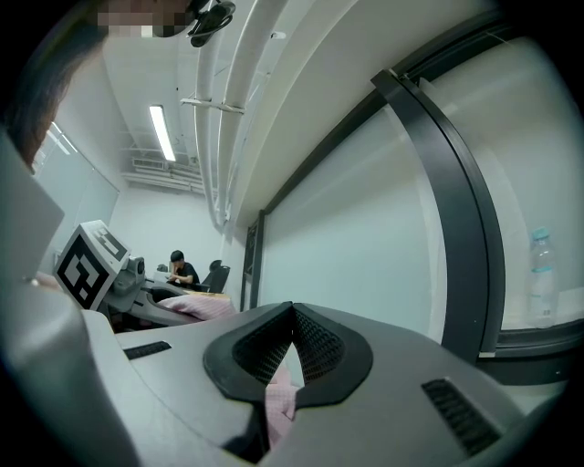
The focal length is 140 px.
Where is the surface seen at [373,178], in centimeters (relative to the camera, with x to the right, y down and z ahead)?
(31.3, -21.9, 46.8)

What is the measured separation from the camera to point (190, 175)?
8.965 ft

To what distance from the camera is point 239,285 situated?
2.316 meters

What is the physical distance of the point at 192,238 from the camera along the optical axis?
2.924m

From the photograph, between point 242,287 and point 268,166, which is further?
point 242,287

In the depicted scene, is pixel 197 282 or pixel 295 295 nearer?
pixel 295 295

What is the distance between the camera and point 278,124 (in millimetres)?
614

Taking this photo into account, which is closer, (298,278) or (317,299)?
(317,299)

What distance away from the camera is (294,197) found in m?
1.124

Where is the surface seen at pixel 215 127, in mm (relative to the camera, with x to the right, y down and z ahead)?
(-1337, -1861, 1831)

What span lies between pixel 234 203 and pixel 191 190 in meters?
1.930

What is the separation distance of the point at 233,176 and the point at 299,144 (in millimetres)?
1919

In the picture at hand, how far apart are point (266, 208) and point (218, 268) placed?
93.7 cm

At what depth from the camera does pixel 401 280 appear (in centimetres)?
32.3

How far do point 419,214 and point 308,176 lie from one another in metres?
0.786

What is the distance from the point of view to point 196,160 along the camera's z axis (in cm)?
234.9

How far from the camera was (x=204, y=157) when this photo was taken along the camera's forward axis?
1.079 meters

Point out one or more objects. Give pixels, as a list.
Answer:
- desk (205, 294)
